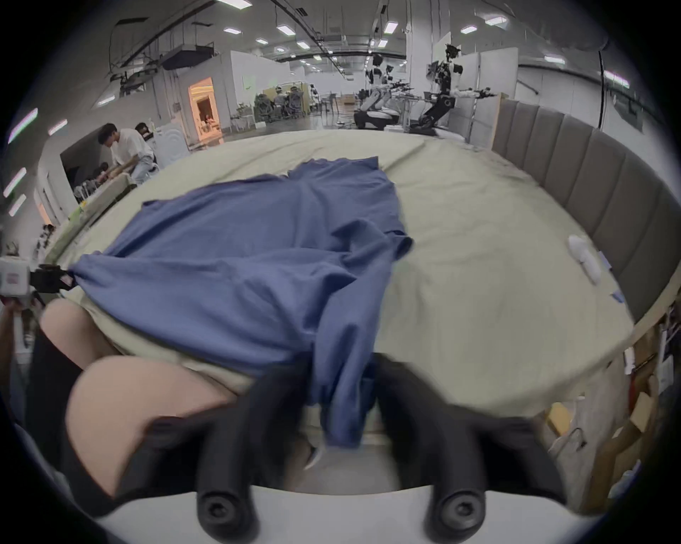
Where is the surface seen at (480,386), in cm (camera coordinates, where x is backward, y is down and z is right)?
(-12.3, 9.4, 11.6)

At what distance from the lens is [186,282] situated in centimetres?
16.9

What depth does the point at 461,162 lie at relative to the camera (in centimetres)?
51.3

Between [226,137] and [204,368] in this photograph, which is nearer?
[204,368]

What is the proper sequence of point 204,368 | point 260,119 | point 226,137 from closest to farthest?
point 204,368
point 226,137
point 260,119

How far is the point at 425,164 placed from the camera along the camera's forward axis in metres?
0.458

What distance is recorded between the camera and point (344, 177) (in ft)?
1.140

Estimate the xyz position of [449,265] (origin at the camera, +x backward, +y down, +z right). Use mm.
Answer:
(-213, -8, 127)

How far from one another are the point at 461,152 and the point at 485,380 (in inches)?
33.11

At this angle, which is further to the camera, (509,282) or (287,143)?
(287,143)

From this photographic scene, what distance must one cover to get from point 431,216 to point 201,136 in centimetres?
858.2

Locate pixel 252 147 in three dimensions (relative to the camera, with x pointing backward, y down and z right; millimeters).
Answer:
(-680, -516, -362)

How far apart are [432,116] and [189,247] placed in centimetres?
273.2

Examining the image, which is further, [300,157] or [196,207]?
[300,157]

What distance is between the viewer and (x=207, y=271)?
7.03 inches

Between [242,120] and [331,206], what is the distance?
703.0cm

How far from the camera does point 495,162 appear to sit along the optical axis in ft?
1.937

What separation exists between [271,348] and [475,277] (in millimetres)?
220

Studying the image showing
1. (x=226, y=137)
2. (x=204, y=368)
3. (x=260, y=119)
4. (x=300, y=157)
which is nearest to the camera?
(x=204, y=368)

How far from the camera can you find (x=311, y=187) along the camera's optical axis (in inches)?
12.46

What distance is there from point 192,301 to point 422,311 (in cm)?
21.4

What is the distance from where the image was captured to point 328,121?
4424 millimetres

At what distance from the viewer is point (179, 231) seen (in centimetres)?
25.0
